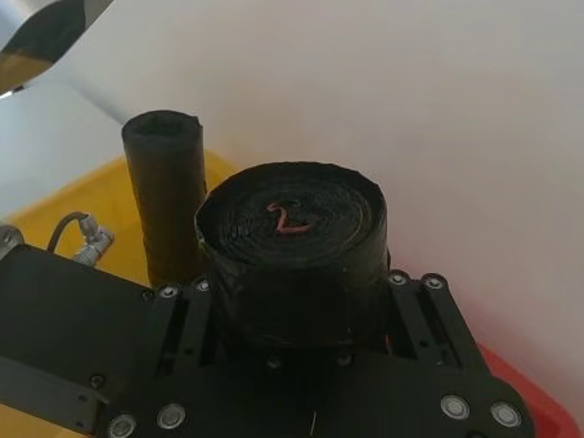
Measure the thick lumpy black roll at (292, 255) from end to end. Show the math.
True size ≈ 5.0 cm
Endpoints: (292, 162), (292, 347)
Apparent size = 347 − 162 = 185 px
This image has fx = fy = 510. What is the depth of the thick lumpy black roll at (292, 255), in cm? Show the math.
Depth = focal length × true size ÷ apparent size = 510 × 5.0 ÷ 185 = 13.8 cm
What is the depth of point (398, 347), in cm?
13.4
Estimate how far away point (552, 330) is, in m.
0.286
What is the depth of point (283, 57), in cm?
36.1
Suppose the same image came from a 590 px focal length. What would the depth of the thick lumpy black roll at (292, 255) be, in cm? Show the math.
Depth = focal length × true size ÷ apparent size = 590 × 5.0 ÷ 185 = 15.9 cm
